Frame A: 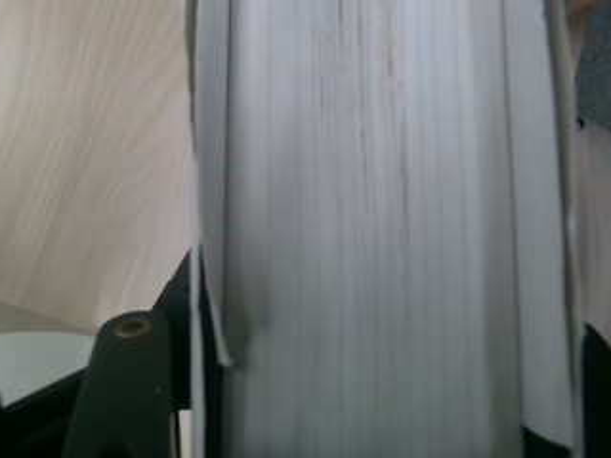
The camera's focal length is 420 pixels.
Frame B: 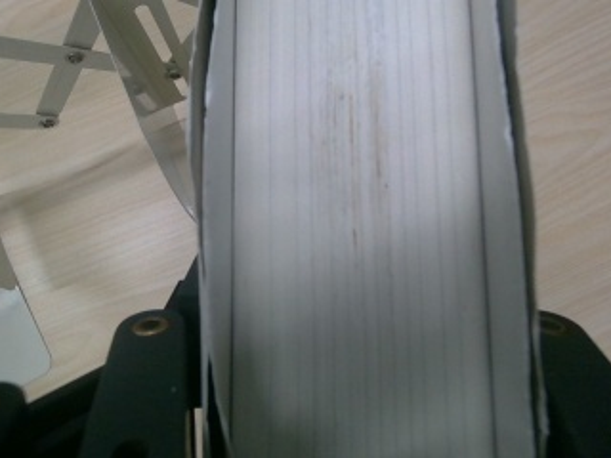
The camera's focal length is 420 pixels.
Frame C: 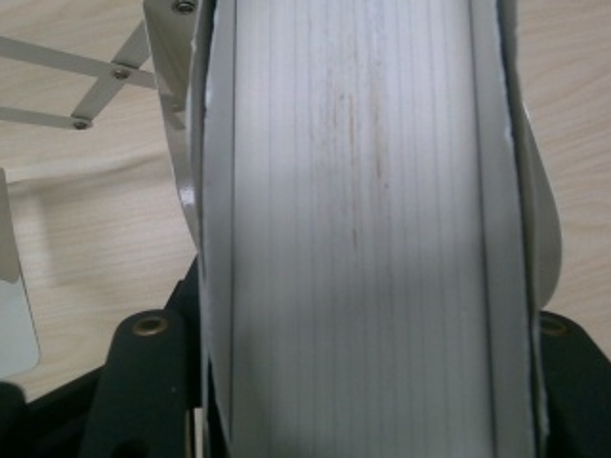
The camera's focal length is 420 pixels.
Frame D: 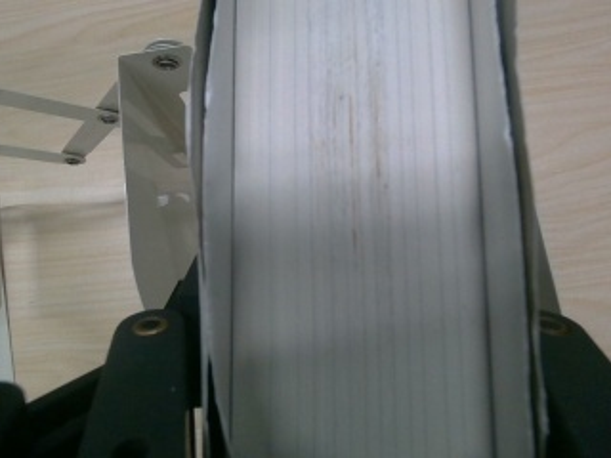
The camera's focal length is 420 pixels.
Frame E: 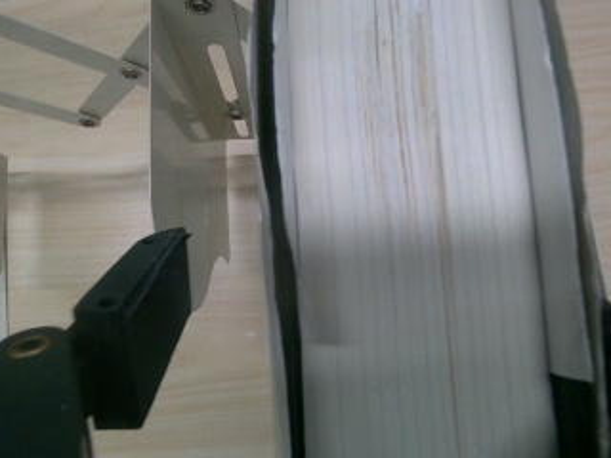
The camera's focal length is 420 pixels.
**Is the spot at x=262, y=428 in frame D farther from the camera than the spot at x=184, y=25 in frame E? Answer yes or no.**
no

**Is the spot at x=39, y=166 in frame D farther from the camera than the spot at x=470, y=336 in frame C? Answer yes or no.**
yes

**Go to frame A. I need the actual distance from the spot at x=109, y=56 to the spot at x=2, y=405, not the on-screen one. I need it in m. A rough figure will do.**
approximately 0.27 m

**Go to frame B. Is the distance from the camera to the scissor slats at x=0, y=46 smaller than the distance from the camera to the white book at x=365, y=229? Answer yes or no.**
no

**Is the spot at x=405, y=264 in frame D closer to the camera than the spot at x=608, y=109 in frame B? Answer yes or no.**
yes

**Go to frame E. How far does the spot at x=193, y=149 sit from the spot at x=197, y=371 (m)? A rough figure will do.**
approximately 0.15 m

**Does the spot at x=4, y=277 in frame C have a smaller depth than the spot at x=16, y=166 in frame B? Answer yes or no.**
yes

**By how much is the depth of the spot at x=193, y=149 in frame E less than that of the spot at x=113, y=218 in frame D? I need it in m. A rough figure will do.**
0.10 m

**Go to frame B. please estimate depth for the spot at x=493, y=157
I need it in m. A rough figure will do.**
approximately 0.06 m

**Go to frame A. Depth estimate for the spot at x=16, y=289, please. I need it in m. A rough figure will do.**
approximately 0.25 m

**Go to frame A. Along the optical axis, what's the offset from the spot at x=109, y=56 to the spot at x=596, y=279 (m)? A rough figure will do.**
approximately 0.05 m

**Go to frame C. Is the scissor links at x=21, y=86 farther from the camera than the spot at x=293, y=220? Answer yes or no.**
yes

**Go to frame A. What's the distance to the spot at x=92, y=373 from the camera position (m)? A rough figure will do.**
approximately 0.06 m

